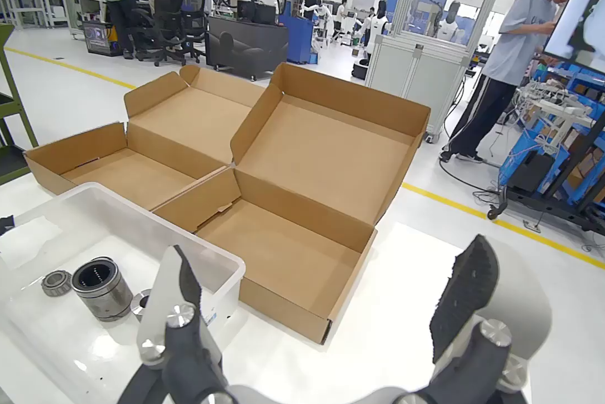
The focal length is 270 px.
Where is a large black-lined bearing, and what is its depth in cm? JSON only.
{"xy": [99, 284], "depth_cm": 30.4}
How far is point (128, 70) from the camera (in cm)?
262.3
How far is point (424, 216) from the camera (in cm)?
170.7
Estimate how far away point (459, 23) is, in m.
2.352
